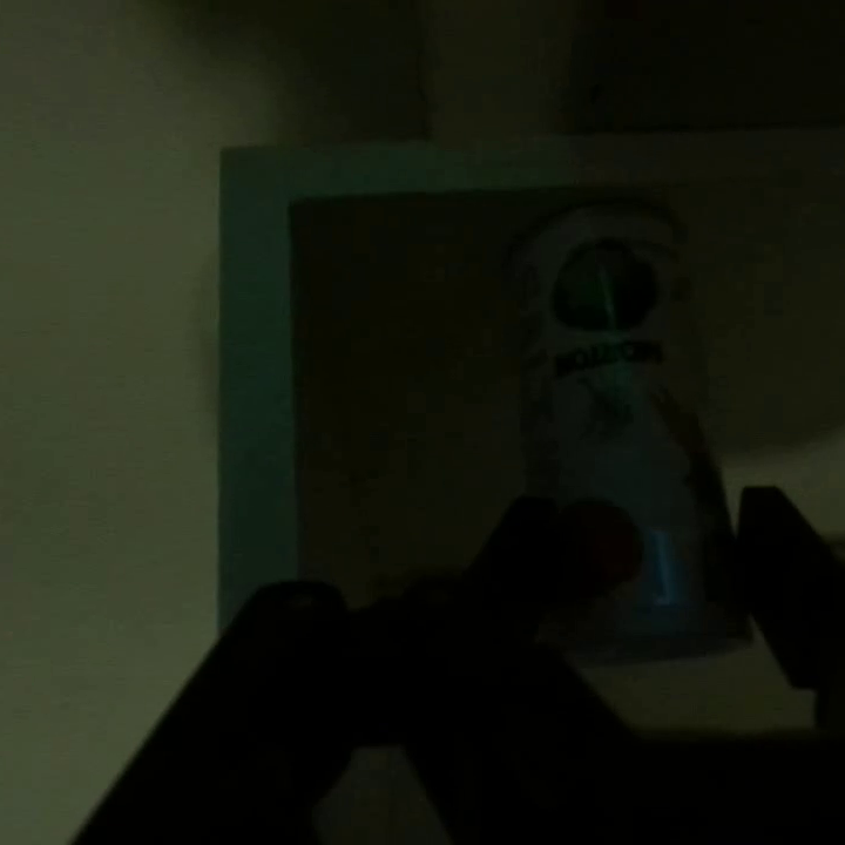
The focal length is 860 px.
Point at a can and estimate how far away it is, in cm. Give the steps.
Pixel: (620, 453)
Edge pixels: (578, 207), (649, 659)
Size in pixels = √((649 − 578)² + (659 − 207)²) = 458 px
Actual size ≈ 9.1 cm
Distance = focal length × actual size / size in pixels = 860 × 9.1 / 458 = 17.1 cm
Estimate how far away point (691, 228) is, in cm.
19.8
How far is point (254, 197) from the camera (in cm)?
16.9
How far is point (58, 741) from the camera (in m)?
0.502
